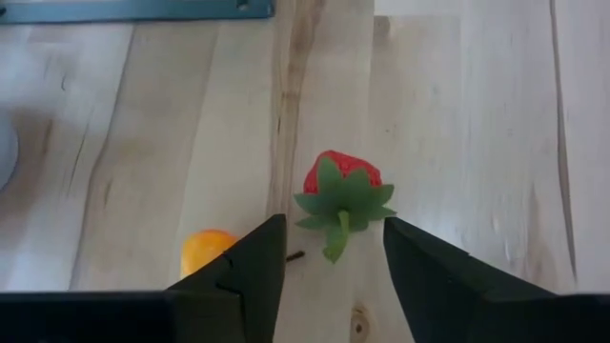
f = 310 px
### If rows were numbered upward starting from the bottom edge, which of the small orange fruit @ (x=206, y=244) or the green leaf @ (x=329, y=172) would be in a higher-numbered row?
the green leaf

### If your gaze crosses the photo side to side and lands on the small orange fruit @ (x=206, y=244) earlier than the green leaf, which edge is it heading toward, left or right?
right

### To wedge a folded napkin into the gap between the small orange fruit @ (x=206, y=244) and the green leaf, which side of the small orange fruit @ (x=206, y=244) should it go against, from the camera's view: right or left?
right

